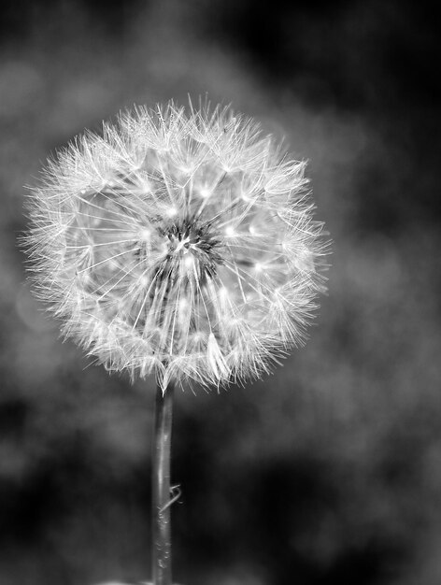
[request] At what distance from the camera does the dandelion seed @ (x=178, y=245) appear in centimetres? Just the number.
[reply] 14.8
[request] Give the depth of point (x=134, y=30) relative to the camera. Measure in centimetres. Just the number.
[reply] 19.4
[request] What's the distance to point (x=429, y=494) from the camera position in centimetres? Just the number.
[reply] 19.4
